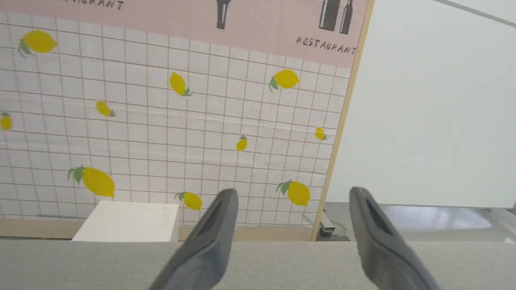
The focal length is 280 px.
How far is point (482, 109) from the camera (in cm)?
118.2
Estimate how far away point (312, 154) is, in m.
0.890
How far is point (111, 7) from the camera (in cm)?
62.3
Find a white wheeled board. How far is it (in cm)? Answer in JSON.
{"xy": [463, 84], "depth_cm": 111.3}
